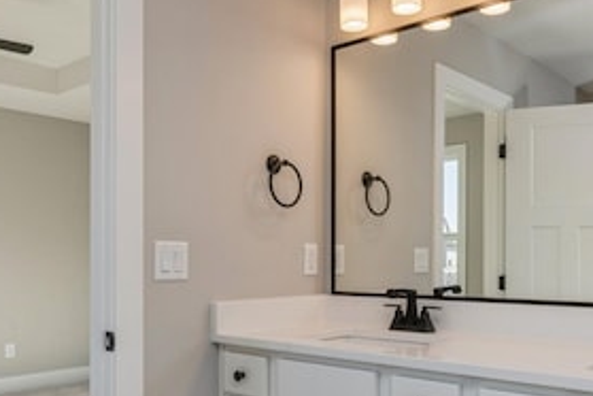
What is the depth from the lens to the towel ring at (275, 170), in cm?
229.7
